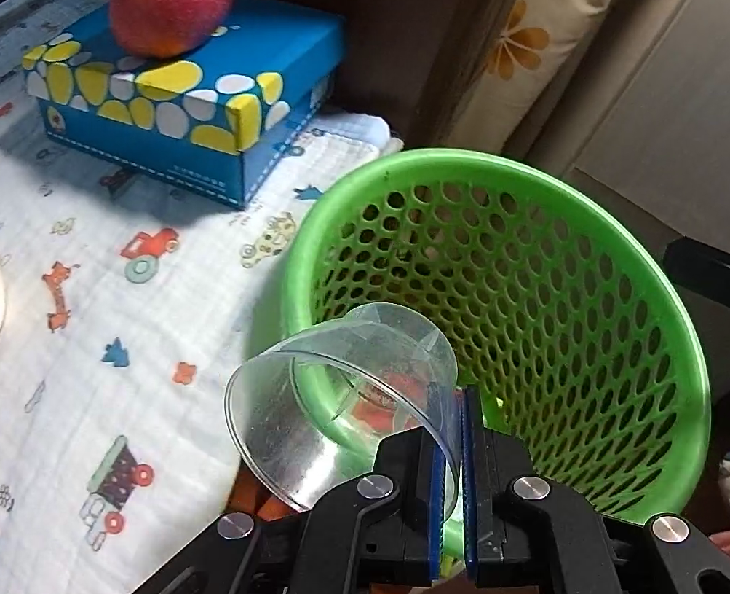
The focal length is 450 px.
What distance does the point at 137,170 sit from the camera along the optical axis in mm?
295

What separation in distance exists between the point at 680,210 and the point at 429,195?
469mm

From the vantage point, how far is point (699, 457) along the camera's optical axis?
19.1 centimetres

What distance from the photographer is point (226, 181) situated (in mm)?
273

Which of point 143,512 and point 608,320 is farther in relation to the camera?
point 608,320

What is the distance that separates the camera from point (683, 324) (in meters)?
0.253

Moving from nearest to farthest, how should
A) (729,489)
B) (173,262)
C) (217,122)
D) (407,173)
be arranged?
(217,122)
(173,262)
(407,173)
(729,489)

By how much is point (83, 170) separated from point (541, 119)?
77.1 centimetres

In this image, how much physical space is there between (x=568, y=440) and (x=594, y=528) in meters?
0.315

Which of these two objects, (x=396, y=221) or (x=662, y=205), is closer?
(x=396, y=221)

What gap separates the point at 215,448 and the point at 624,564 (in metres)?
0.189

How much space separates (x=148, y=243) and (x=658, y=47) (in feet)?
1.857

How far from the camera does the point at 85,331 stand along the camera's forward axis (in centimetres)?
22.4

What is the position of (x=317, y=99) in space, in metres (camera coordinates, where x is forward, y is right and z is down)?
(0.345, -0.044, -0.160)

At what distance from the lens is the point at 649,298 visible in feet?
0.911

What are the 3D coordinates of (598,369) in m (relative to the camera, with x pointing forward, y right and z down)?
(0.323, 0.186, 0.060)

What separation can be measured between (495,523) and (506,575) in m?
0.011

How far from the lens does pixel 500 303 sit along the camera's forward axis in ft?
1.279

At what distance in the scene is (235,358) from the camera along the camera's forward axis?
0.752 ft

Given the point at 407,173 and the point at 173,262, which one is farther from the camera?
the point at 407,173

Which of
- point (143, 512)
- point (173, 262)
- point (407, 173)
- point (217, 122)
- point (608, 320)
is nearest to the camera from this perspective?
point (143, 512)

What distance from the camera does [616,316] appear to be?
30.6 centimetres

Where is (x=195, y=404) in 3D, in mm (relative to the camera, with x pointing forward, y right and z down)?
(214, -88, 54)
